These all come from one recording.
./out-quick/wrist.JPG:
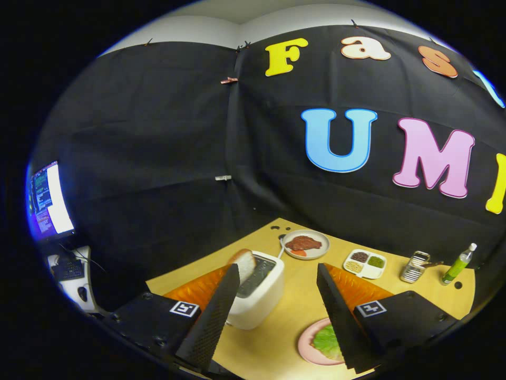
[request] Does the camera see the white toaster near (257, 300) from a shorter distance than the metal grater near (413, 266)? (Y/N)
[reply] Y.
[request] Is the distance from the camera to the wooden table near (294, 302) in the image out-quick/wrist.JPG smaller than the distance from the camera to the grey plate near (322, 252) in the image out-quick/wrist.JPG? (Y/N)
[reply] Y.
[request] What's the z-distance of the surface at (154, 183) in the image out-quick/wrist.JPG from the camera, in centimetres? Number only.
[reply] 78.7
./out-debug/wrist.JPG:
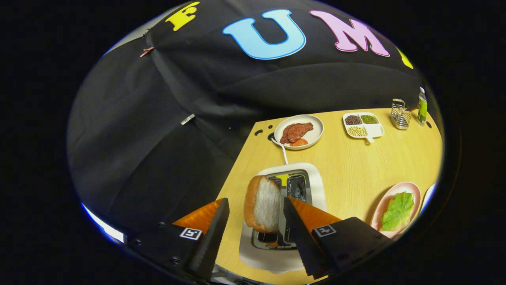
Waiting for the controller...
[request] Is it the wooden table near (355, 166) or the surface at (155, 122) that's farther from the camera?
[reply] surface at (155, 122)
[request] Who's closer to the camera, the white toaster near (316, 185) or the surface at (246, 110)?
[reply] white toaster near (316, 185)
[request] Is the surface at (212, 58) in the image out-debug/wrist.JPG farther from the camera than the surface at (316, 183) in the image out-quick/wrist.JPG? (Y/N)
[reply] N.
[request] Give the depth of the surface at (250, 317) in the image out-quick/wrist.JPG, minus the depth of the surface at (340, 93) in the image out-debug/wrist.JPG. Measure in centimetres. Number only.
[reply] -18.8
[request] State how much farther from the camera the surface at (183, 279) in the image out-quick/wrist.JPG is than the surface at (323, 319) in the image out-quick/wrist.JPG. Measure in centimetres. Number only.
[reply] 20.5
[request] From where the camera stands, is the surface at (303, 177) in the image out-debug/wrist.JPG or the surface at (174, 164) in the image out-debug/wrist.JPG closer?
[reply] surface at (303, 177) in the image out-debug/wrist.JPG
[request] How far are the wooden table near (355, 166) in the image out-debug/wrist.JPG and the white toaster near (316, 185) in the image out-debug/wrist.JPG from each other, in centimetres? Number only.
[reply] 25.0
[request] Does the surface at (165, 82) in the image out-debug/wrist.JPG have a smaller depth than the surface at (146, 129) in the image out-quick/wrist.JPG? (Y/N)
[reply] Y.
